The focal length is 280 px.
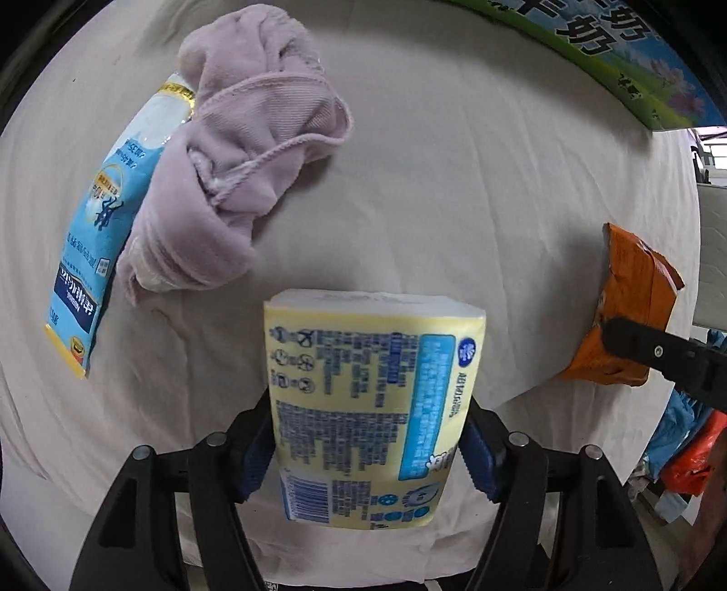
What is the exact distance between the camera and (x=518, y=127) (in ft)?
0.279

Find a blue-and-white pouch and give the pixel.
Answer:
(96, 227)

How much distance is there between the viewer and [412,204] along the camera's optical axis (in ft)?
0.288

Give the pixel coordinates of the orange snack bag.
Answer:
(634, 315)

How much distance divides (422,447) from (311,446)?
0.035 m

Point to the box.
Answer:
[627, 59]

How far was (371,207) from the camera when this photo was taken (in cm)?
8.7

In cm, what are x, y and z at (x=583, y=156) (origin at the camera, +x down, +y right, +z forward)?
(-7.4, 10.6, 9.0)

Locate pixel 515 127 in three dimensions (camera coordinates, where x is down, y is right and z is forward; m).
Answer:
(-0.074, 0.062, 0.085)

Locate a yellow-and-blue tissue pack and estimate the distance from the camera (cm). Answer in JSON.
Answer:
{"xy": [373, 387], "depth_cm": 7.5}

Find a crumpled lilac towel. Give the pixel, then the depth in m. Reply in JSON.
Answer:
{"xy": [236, 150], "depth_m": 0.077}

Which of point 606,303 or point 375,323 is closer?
point 375,323

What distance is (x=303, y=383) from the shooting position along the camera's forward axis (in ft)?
0.246

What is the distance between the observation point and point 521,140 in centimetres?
8.6

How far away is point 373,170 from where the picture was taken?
0.276 ft

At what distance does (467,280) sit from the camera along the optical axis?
0.317 feet

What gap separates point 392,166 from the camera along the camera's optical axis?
8.4 centimetres

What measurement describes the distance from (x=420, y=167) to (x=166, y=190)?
8.8 centimetres

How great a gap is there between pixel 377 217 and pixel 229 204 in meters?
0.049

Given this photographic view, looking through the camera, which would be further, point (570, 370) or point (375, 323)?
point (570, 370)

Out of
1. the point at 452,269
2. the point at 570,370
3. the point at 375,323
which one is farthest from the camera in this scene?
the point at 570,370

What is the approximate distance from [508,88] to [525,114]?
0.55 inches
